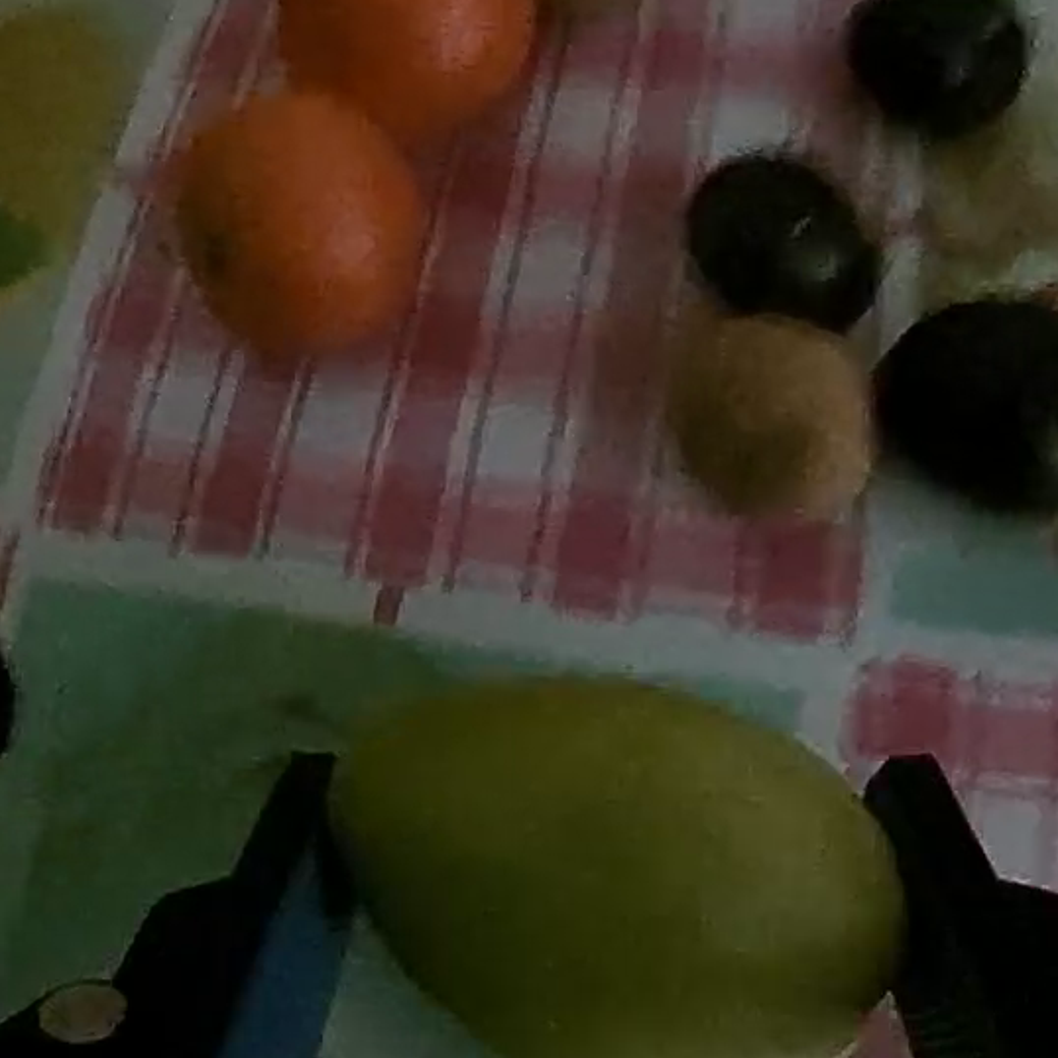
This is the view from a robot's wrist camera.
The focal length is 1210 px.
To set a cup down right next to the small dark fruit at (775, 236), which side of the image should it go on, left or right?
A. left
B. right

B. right

With pixel x increasing to the right, is the image centre's x minus the small dark fruit at (775, 236)'s x-coordinate positive or negative?
A. negative
B. positive

A. negative

